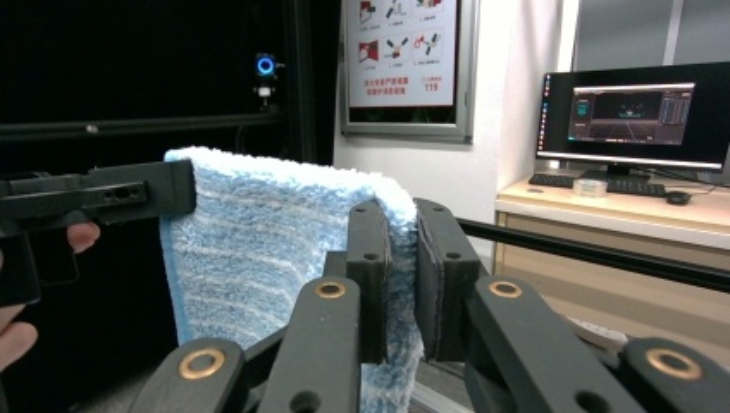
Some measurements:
Estimate the camera's range to the point at 238,224. In cm, please. -> Approximately 16.6 cm.
From where the camera is, is the point at 173,264 the more distant one compared to the point at 563,116? -> No.
which one closer to camera, the point at 109,343 or the point at 284,238? -> The point at 284,238.
Given the towel @ 267,250 and the point at 43,296, return the one farther from the camera. -> The point at 43,296.
Estimate how far the point at 238,224 lies from the towel @ 267,250 in the physical scene. In cm, please. -> Approximately 1.8 cm.
depth of the point at 402,241
In cm, please. -> Approximately 10.0 cm.
Kindly provide the distance between the point at 402,241 and the point at 173,264. In cm, please. -> Approximately 12.9 cm.
